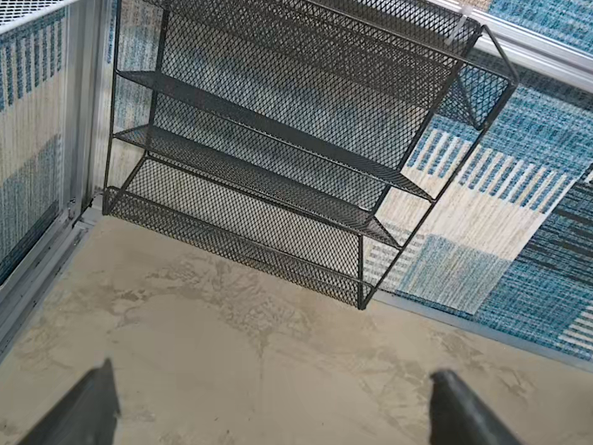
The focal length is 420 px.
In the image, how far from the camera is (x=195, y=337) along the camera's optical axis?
515 millimetres

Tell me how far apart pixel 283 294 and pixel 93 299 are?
0.24 m

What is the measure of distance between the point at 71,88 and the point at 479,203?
562 mm

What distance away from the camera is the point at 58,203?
601 mm

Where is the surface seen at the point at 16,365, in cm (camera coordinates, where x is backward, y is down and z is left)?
(-42.7, 12.8, 27.7)

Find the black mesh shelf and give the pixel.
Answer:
(281, 82)

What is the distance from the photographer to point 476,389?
609 mm

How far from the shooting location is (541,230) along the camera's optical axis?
622 millimetres

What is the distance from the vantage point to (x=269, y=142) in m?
0.55

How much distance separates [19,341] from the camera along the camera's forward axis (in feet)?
1.45

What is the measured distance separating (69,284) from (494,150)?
547 mm

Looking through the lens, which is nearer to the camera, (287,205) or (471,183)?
(287,205)

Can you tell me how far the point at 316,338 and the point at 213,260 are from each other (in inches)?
6.57

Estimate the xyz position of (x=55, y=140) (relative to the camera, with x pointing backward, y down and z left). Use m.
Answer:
(-0.526, -0.102, 0.316)

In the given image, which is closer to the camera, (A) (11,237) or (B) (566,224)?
(A) (11,237)

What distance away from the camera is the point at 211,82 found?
1.635 ft

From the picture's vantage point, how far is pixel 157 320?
51.1cm

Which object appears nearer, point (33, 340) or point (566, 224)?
point (33, 340)
